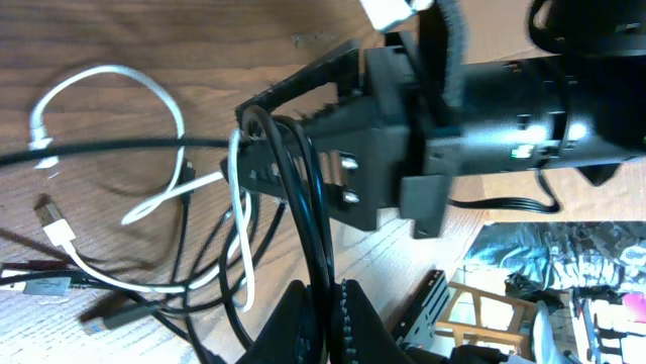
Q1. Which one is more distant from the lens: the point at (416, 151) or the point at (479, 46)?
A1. point at (479, 46)

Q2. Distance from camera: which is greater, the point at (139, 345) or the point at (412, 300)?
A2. point at (412, 300)

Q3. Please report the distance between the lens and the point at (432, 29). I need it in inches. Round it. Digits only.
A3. 5

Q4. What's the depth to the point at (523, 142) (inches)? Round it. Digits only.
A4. 6

